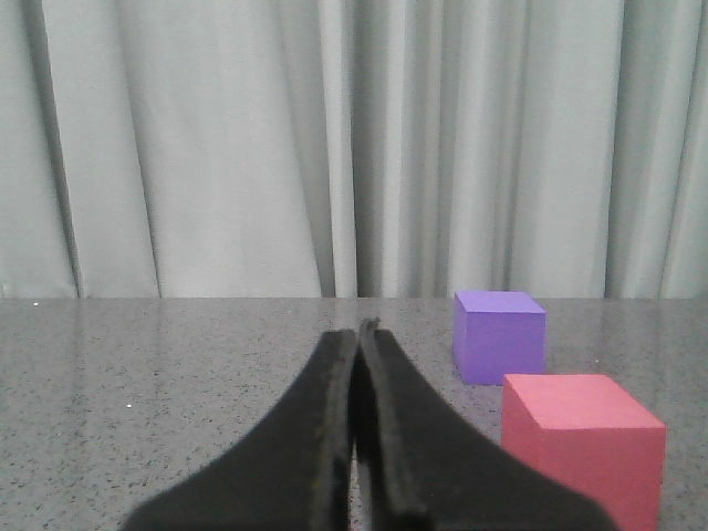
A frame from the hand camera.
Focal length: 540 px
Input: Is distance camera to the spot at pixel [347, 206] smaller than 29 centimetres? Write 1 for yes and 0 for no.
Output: 0
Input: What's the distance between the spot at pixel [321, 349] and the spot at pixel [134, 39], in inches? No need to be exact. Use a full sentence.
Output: The vector from the spot at pixel [321, 349] to the spot at pixel [134, 39] has a length of 25 inches.
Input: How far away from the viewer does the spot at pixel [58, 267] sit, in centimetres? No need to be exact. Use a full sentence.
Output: The camera sees the spot at pixel [58, 267] at a depth of 65 centimetres.
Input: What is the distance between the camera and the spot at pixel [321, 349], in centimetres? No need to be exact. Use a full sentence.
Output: From the lens, the spot at pixel [321, 349] is about 11 centimetres away.
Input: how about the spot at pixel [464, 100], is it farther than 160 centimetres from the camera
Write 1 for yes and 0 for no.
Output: 0
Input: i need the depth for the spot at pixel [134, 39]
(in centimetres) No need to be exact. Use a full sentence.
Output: The spot at pixel [134, 39] sits 63 centimetres from the camera.
